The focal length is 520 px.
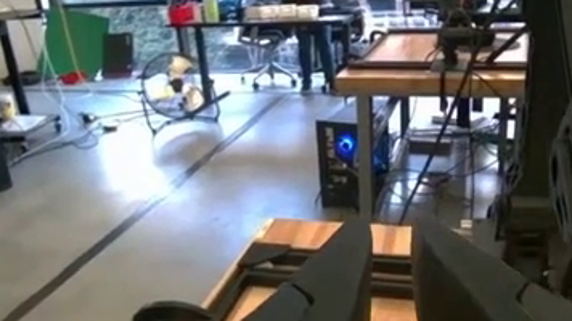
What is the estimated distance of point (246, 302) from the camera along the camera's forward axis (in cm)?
67.7

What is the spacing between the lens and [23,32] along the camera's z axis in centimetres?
484.9

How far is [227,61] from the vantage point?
4923 mm

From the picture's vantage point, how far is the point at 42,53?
5061mm

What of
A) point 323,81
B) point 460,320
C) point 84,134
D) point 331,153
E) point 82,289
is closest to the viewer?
point 460,320

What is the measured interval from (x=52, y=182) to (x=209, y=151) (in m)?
0.997

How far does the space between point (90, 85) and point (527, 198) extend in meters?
5.388

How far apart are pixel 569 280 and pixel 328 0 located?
430.4 cm

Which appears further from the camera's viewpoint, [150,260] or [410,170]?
[410,170]

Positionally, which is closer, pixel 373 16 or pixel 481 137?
pixel 481 137

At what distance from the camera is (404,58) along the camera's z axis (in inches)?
80.57

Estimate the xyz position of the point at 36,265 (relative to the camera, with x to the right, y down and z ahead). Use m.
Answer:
(-1.139, 0.484, 2.540)

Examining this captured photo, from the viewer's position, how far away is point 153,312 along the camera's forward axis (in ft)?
2.024

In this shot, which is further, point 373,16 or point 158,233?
point 373,16

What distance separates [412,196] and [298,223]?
5.815 feet

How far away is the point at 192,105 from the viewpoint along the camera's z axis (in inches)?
175.69

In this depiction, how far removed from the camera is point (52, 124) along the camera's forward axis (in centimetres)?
441.7

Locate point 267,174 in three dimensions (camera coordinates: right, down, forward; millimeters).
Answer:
(-103, 83, 3244)

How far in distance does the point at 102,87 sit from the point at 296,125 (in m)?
2.327

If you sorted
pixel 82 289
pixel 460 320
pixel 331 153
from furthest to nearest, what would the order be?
pixel 331 153, pixel 82 289, pixel 460 320

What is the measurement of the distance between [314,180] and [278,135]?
885 mm

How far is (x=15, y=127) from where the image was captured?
160.19 inches

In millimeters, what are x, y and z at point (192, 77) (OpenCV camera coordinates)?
(-803, -724, 4657)
